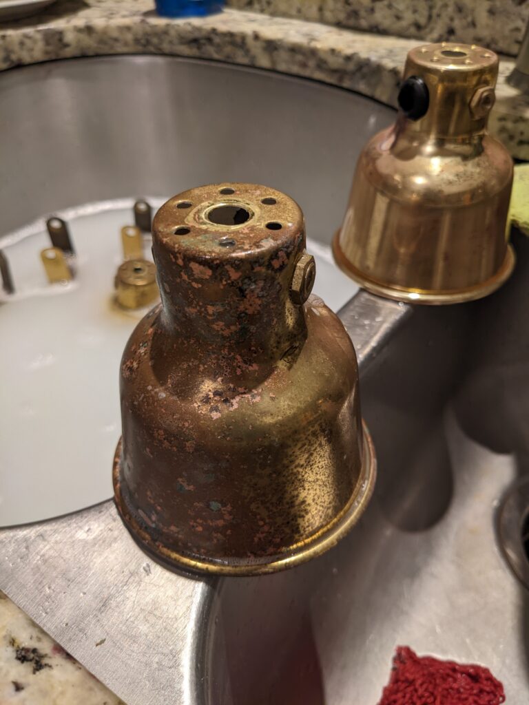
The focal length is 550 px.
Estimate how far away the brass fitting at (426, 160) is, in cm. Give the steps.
Edges: (422, 44), (422, 303)
Real size: about 11.9 cm
Apparent size = 303 - 44 = 259 px
Distance = focal length * real size / apparent size = 550 * 11.9 / 259 = 25.3 cm
